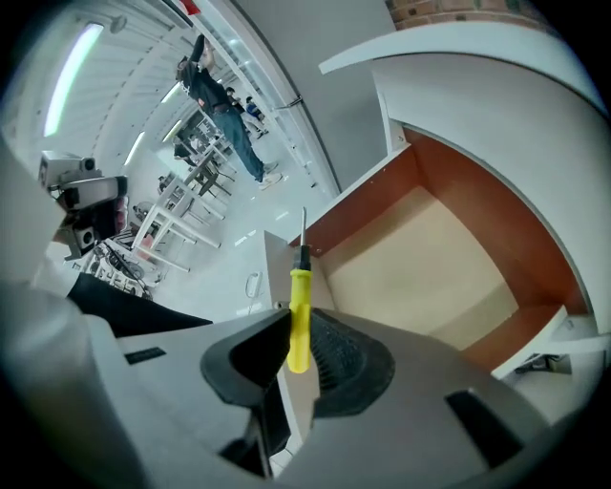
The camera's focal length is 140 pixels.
The camera is separated from point (342, 145) by 53 cm.
Of point (345, 163) and the yellow-handled screwdriver at (298, 316), the one in front from the camera's view is the yellow-handled screwdriver at (298, 316).
The camera sees point (362, 323) at a depth of 8 cm.
distance from the yellow-handled screwdriver at (298, 316) to point (345, 163) is roughly 66 cm
From the lens, point (179, 197) is about 144 cm away.
In this image, the depth of point (244, 258) is roughly 118 cm.
The photo places point (227, 209) at a depth of 182 cm.
